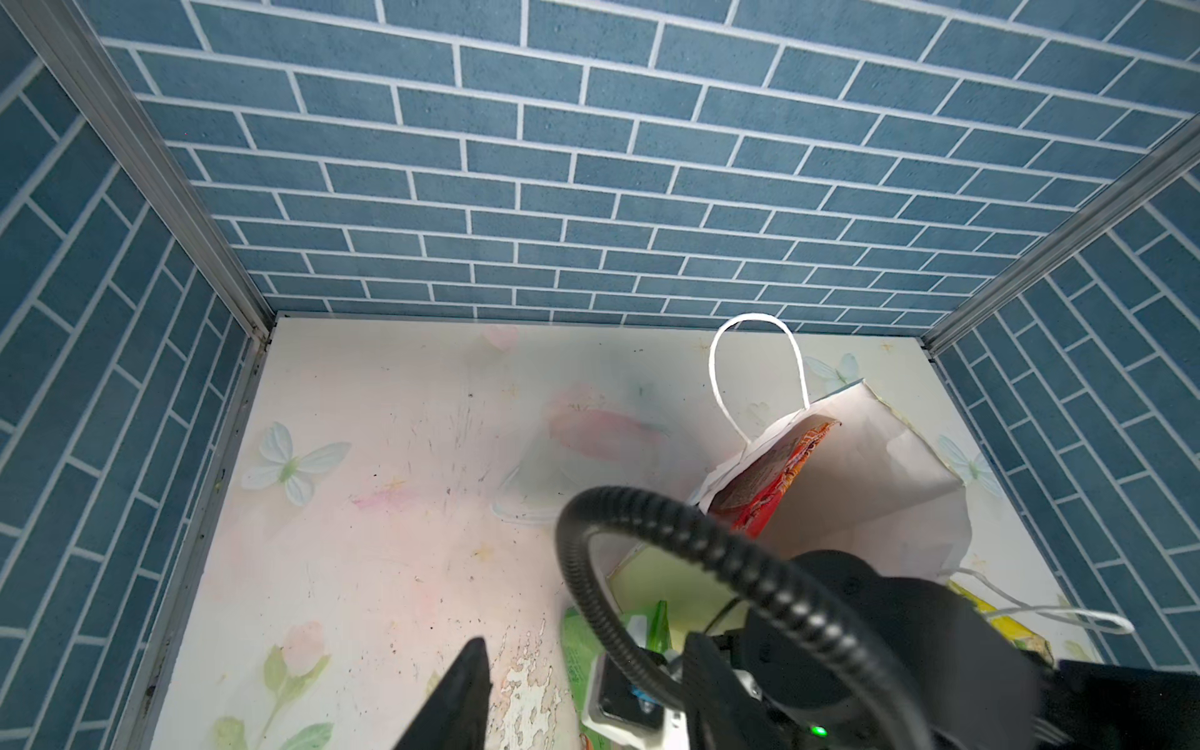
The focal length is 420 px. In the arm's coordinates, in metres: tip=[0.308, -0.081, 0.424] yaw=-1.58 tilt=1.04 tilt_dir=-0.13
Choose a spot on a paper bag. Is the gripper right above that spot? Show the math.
Paper bag: pixel (872, 498)
Spot straight below the gripper: (508, 673)
Error right in the image ≈ 0.323 m
Error up in the image ≈ 0.129 m
Image right, in the arm's axes = (cos(yaw), sin(yaw)) = (cos(-1.58), sin(-1.58)) = (-0.009, -1.000)
Image up, in the arm's axes = (-sin(yaw), cos(yaw)) = (1.000, -0.009)
Move = error right × image right + error up × image up = 0.323 × (-0.009, -1.000) + 0.129 × (1.000, -0.009) = (0.126, -0.324) m
New position = tip + move = (0.308, -0.081) + (0.126, -0.324) = (0.434, -0.405) m
Distance to move = √(0.126² + (-0.324)²) = 0.348 m
Lined up (within 0.02 m)? 0.348 ≥ 0.02, so no
